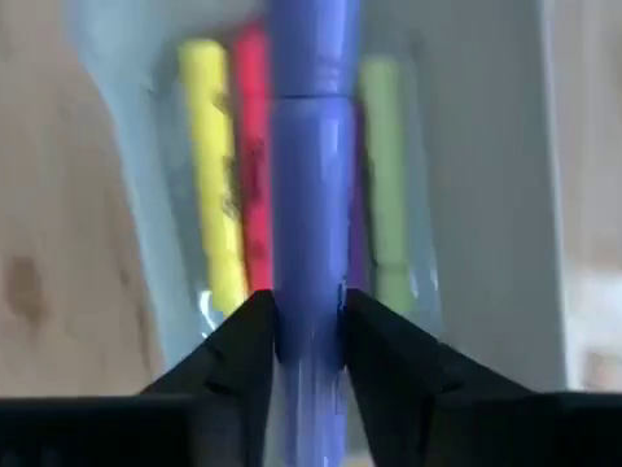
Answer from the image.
Based on the wrist camera, what up or down move of the end effector aligns it with the purple marker @ (314, 31)? 64 mm up.
